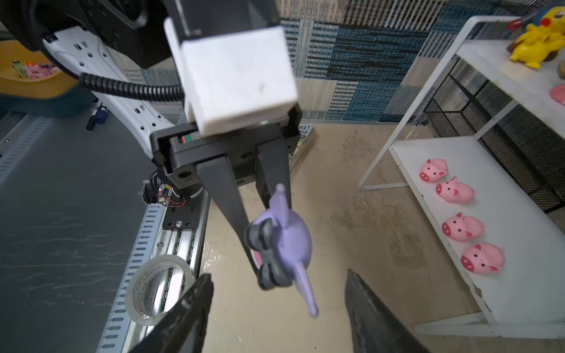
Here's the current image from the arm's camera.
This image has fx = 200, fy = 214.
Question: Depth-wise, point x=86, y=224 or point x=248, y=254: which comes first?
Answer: point x=248, y=254

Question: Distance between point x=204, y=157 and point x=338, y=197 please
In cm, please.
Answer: 43.7

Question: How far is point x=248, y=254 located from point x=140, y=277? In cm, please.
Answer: 33.5

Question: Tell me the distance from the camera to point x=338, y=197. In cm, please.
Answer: 50.5

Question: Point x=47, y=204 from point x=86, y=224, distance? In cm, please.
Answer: 10.8

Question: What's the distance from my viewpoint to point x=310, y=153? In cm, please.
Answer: 58.1

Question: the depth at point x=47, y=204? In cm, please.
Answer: 43.2

